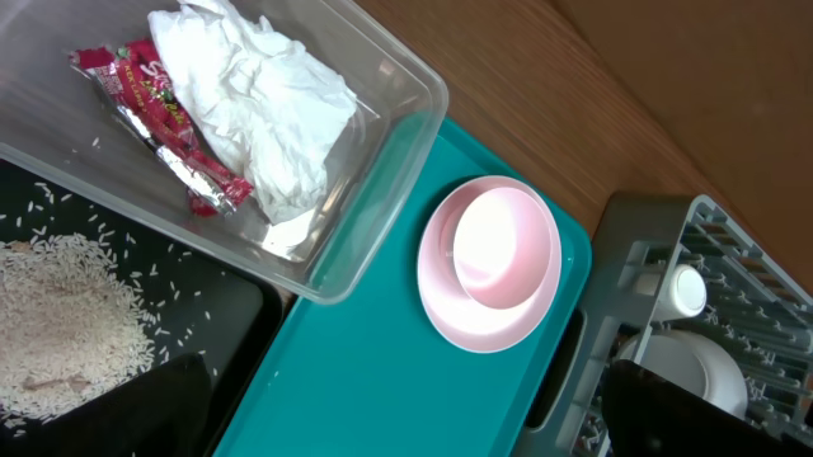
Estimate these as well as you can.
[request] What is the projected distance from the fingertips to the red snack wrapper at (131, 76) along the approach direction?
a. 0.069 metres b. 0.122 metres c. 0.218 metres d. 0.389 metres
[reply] c
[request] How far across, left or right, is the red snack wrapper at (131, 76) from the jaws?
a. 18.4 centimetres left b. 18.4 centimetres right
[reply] a
